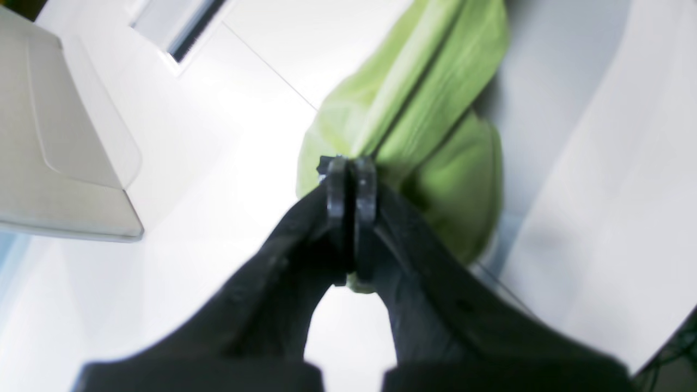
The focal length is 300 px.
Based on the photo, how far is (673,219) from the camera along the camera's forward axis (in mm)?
215

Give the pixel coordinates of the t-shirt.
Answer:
(430, 109)

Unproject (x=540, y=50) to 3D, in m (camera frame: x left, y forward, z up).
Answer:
(-0.174, 0.274, 0.139)

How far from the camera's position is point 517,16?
0.29 metres

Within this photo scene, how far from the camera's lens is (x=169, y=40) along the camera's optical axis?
0.47m

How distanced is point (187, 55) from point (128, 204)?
252 mm

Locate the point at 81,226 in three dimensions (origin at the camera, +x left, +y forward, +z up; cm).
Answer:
(36.2, 38.8, -3.7)

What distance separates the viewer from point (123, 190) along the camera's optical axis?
1.561ft

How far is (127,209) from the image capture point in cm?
45.2

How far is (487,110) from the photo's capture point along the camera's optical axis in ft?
0.94

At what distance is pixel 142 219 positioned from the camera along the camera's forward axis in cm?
44.4

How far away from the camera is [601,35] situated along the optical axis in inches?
10.04
